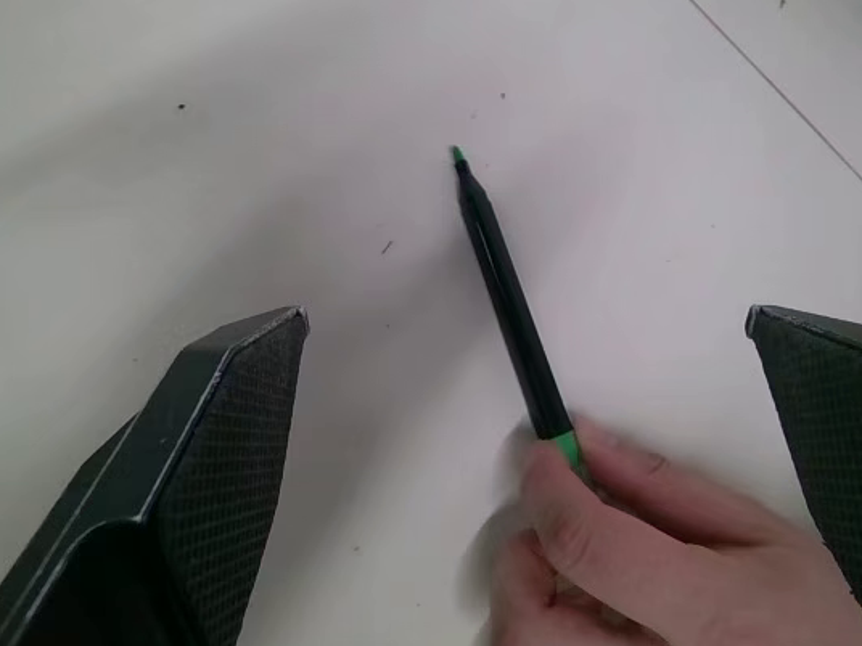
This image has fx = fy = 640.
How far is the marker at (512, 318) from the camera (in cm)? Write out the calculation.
True size ≈ 10.2 cm
Edge pixels: (451, 149), (562, 454)
Size in the image = √((562 − 451)² + (454 − 149)²) = 325 px
Distance = focal length × true size ÷ size in the image = 640 × 10.2 ÷ 325 = 20.1 cm
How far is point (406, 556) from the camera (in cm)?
18.0
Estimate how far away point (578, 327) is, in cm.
20.8
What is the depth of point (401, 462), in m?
0.185
